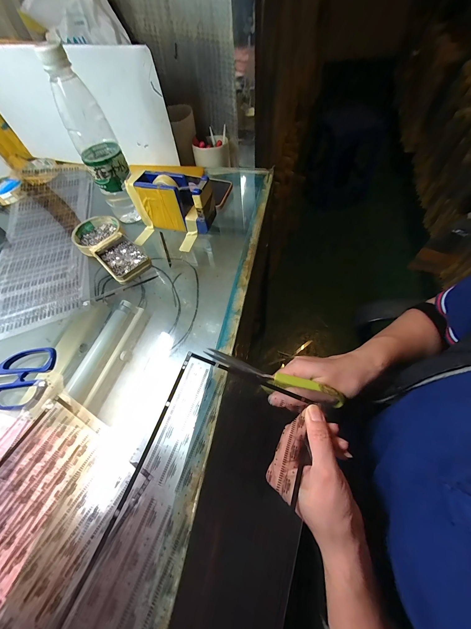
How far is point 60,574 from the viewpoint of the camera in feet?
0.67

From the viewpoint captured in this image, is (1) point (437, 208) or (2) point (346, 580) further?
(1) point (437, 208)

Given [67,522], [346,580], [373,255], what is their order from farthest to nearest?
[373,255] → [67,522] → [346,580]

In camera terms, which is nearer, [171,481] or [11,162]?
[171,481]

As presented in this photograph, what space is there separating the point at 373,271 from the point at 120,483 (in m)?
1.81

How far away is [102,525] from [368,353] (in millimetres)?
327

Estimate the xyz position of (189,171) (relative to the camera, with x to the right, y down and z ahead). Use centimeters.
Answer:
(-10.6, -33.1, 54.0)

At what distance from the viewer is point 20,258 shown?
430 mm

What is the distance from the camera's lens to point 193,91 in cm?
52.8

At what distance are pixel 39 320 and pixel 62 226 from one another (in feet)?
0.75

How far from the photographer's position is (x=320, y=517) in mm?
196

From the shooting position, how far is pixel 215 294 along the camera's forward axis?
0.56m

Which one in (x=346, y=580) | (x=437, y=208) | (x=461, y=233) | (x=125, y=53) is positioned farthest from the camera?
(x=437, y=208)

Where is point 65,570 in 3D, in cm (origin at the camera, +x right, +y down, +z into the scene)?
(-14.9, 22.4, 20.5)

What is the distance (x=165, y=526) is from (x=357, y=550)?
0.16 metres

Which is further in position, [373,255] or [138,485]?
[373,255]

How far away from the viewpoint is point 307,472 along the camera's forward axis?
21.9 cm

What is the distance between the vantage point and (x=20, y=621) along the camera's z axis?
7.52 inches

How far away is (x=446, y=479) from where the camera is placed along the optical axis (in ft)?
0.56

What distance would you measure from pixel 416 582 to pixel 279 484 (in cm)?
11.2

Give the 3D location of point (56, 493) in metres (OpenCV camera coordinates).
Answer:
(-0.180, 0.179, 0.234)

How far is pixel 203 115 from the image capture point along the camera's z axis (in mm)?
560

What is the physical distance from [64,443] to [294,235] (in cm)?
166.2
